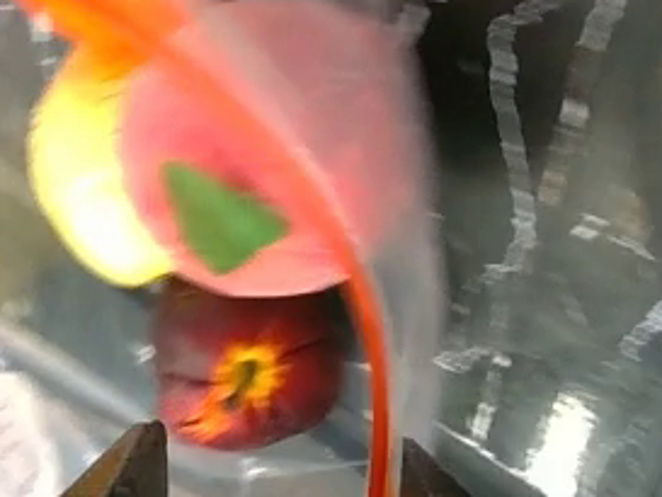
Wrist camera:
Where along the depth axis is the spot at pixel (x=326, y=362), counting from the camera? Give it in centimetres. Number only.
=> 29.6
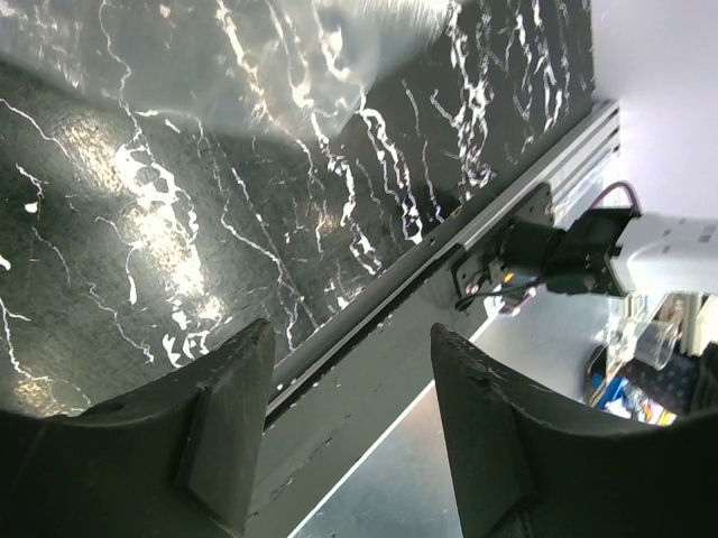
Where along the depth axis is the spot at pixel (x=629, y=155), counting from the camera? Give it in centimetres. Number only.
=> 68.5
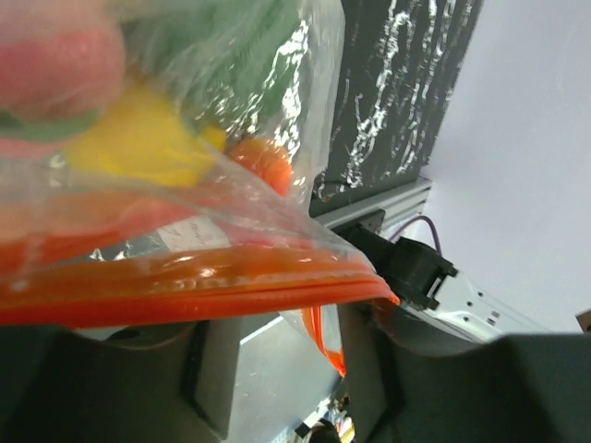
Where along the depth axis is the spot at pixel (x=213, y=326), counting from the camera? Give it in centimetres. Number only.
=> 9.1
